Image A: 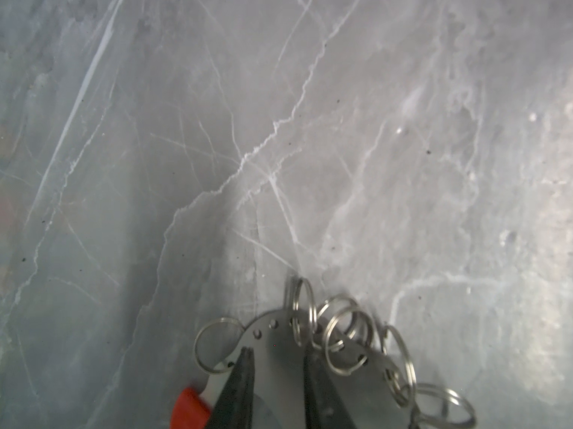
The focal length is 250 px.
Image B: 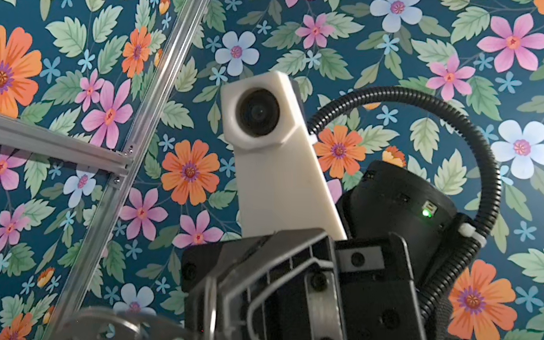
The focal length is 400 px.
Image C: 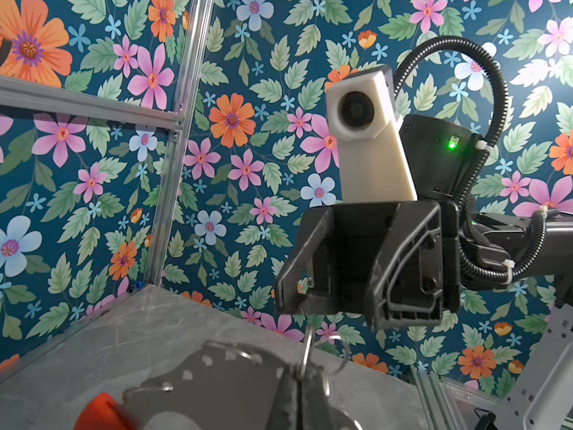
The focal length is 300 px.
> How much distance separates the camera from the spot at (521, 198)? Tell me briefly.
About 63.2 cm from the camera.
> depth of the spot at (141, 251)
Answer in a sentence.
I'd estimate 78.4 cm.
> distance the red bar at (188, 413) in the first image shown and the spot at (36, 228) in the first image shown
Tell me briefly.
Just about 13.8 cm.
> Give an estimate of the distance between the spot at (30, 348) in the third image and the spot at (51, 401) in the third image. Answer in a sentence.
They're about 13.7 cm apart.
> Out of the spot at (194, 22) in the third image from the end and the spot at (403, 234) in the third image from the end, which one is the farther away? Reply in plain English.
the spot at (194, 22) in the third image from the end
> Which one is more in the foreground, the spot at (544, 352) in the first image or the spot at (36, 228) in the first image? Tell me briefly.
The spot at (544, 352) in the first image, I think.
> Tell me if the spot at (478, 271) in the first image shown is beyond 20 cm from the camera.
No
